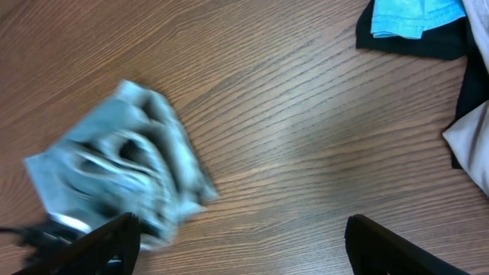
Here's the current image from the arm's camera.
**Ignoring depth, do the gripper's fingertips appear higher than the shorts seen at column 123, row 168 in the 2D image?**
No.

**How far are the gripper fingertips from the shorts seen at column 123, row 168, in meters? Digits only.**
0.278

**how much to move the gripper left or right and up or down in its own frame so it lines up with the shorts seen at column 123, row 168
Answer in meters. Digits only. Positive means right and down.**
[-0.158, 0.102]

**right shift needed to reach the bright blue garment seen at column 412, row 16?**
Yes.

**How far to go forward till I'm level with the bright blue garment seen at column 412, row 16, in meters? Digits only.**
0.180

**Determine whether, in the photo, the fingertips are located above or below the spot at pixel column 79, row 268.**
Above.

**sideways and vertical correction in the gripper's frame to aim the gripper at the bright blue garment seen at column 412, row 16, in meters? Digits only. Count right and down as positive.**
[0.156, -0.078]

